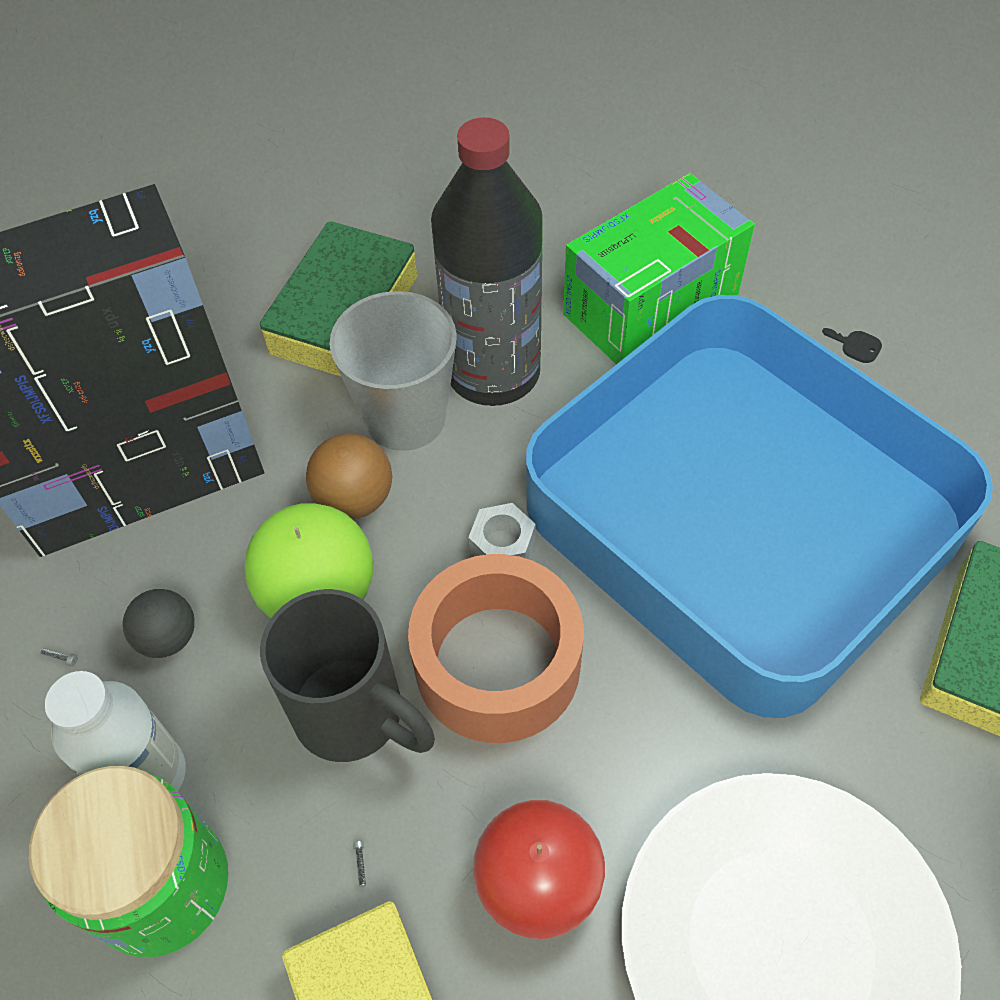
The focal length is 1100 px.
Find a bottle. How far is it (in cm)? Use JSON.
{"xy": [109, 729], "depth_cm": 56.6}
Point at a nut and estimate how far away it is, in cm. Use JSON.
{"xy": [499, 522], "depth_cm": 72.9}
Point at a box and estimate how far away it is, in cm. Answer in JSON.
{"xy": [109, 376], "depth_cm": 63.3}
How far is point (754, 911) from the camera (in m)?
0.601
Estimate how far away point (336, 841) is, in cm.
63.1
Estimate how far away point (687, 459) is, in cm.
76.1
